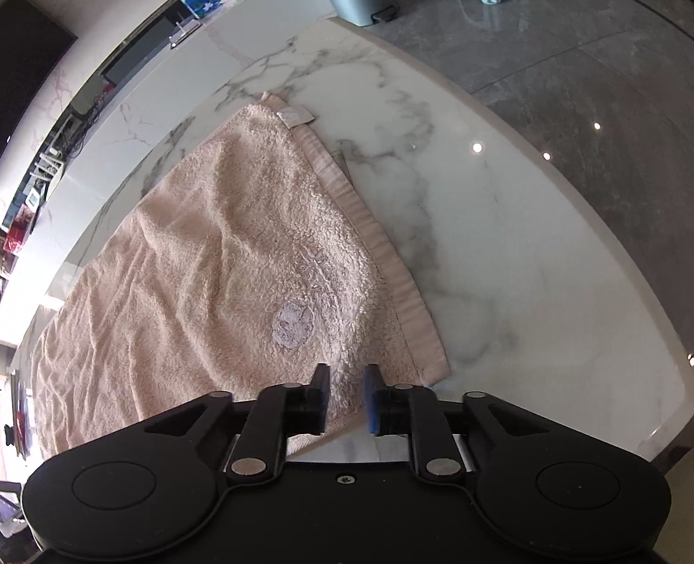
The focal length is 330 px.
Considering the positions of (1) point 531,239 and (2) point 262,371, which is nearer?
(1) point 531,239

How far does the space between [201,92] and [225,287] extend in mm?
1298

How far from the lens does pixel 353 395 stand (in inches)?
7.07

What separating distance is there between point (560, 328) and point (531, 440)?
0.123 meters

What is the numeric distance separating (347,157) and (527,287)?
0.538 feet

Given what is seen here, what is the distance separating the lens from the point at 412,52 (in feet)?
2.726

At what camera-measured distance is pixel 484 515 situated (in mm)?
41

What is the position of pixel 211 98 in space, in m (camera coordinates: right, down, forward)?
(-0.189, -0.257, 0.386)

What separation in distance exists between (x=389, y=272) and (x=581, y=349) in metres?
0.125

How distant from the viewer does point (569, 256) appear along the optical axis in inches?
6.45

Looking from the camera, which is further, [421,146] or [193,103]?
[193,103]

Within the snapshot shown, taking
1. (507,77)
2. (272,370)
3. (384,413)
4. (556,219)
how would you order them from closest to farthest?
1. (384,413)
2. (556,219)
3. (272,370)
4. (507,77)

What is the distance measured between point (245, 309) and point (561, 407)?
0.219m

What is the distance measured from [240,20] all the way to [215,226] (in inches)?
47.62

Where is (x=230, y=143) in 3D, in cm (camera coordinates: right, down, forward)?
(-12.4, -14.9, 31.9)

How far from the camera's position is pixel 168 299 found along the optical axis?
0.901 ft

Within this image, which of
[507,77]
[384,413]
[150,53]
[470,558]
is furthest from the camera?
[150,53]

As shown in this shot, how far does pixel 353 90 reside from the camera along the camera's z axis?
0.276 m

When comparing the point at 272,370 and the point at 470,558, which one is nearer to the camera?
the point at 470,558

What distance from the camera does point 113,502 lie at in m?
0.037

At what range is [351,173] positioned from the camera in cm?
24.2

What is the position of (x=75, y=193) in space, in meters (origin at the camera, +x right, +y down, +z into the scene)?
(-1.293, -0.433, 1.147)

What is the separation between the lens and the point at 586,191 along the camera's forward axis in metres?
0.529
